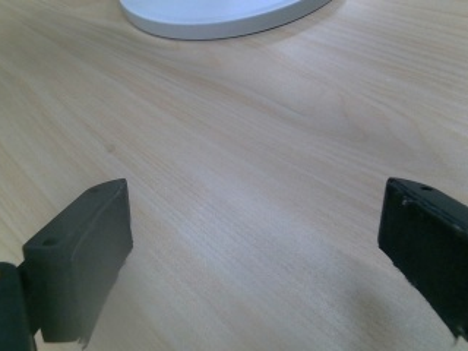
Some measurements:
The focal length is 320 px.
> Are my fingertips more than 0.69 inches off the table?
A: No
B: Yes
B
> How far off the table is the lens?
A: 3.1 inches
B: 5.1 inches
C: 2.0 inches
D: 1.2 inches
B
